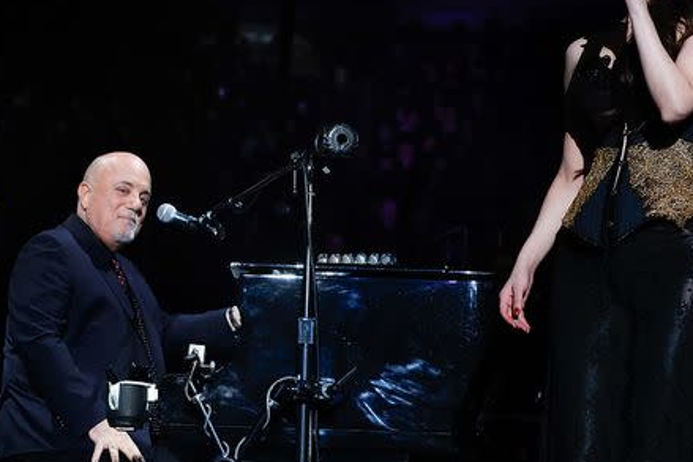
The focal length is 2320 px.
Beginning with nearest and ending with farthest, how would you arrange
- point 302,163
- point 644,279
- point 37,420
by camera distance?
point 644,279 < point 302,163 < point 37,420

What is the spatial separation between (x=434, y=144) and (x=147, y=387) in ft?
23.3

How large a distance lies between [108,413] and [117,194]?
4.68 ft

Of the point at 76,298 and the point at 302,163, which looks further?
the point at 76,298

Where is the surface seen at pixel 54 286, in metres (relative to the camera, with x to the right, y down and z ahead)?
(-0.95, 0.18, 7.52)

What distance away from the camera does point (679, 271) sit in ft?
13.9

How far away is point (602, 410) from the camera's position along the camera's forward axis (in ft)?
14.2

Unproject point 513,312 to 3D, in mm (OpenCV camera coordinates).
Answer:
(358, 176, 4970)

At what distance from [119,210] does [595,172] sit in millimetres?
3934

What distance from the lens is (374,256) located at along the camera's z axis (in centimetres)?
670

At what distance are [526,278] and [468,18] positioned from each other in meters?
14.0

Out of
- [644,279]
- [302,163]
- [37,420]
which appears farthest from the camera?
[37,420]

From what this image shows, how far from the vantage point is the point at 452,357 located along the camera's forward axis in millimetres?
6441

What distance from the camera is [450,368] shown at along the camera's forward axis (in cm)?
643

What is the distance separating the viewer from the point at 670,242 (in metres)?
4.29

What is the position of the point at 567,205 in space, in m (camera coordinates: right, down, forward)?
(0.47, -0.05, 4.97)

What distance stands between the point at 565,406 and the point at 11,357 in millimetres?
3672

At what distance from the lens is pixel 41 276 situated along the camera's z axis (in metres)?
7.52

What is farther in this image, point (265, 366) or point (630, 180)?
point (265, 366)

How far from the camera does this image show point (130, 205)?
8.36 meters

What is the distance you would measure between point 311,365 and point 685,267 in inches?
77.1

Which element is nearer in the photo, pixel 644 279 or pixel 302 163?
pixel 644 279

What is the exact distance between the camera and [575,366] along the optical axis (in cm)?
436
